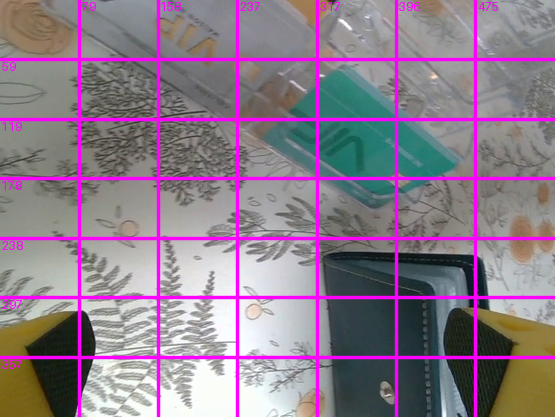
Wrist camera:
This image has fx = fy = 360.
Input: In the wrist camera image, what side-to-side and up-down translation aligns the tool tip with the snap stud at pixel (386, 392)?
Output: right: 2.1 inches / down: 3.0 inches
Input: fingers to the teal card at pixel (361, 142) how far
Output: approx. 4.5 inches
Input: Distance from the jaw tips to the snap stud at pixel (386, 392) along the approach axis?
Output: approx. 1.4 inches
